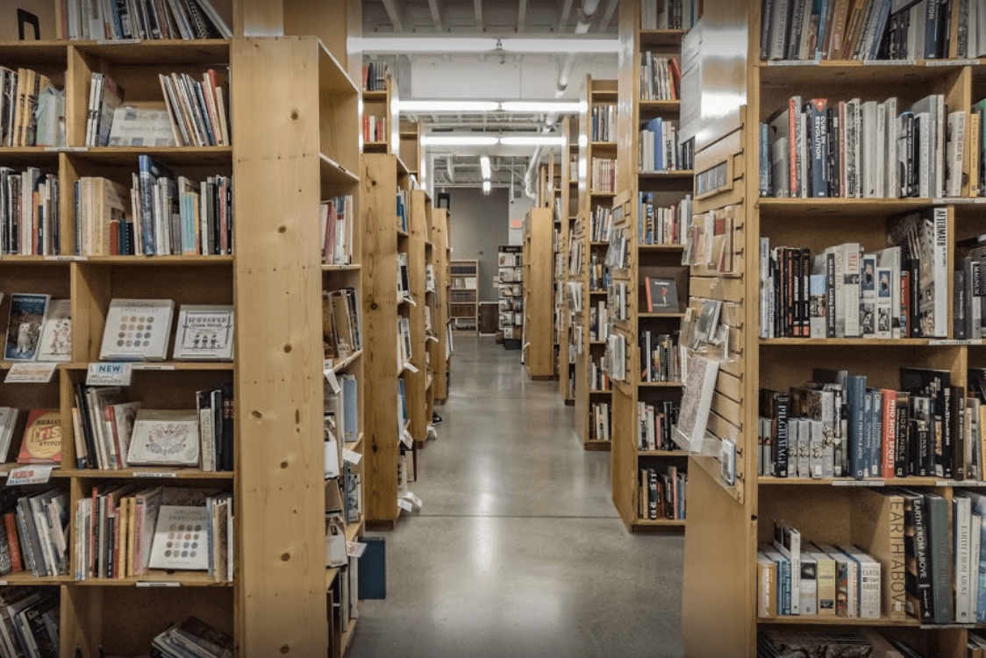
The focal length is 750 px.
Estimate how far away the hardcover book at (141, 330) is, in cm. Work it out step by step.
Endpoints: (104, 328), (171, 328)
Actual size ≈ 25.6 cm
Size in pixels = 171 − 104 = 67 px
Distance from the camera = focal length × actual size / size in pixels = 750 × 25.6 / 67 = 286.6 cm
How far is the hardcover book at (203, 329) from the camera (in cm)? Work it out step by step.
Endpoints: (176, 332), (233, 332)
Actual size ≈ 21.7 cm
Size in pixels = 233 − 176 = 57 px
Distance from the camera = focal length × actual size / size in pixels = 750 × 21.7 / 57 = 285.5 cm
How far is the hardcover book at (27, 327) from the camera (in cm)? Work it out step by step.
Endpoints: (30, 293), (23, 361)
Actual size ≈ 26.5 cm
Size in pixels = √((30 − 23)² + (361 − 293)²) = 68 px
Distance from the camera = focal length × actual size / size in pixels = 750 × 26.5 / 68 = 292.3 cm
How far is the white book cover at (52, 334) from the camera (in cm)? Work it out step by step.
Endpoints: (56, 299), (54, 362)
Actual size ≈ 24.2 cm
Size in pixels = √((56 − 54)² + (362 − 299)²) = 63 px
Distance from the camera = focal length × actual size / size in pixels = 750 × 24.2 / 63 = 288.1 cm
